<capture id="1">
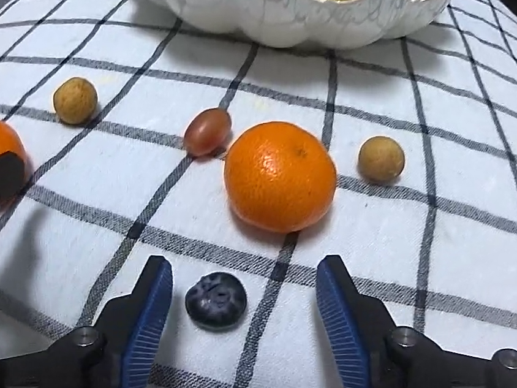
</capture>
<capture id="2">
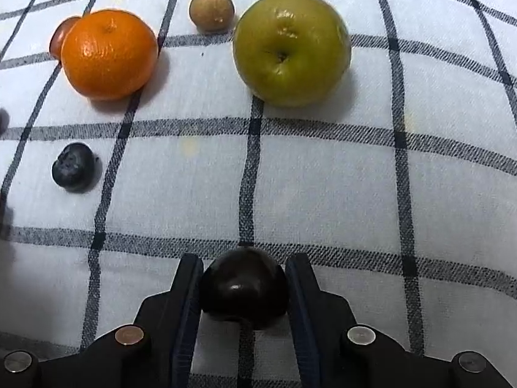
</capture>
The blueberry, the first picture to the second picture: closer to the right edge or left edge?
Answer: left edge
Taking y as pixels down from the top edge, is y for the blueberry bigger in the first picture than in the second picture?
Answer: yes
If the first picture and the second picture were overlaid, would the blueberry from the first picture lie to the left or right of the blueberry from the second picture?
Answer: right
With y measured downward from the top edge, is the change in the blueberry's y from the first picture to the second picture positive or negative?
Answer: negative
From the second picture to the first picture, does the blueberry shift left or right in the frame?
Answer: right
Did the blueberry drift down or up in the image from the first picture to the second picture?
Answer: up
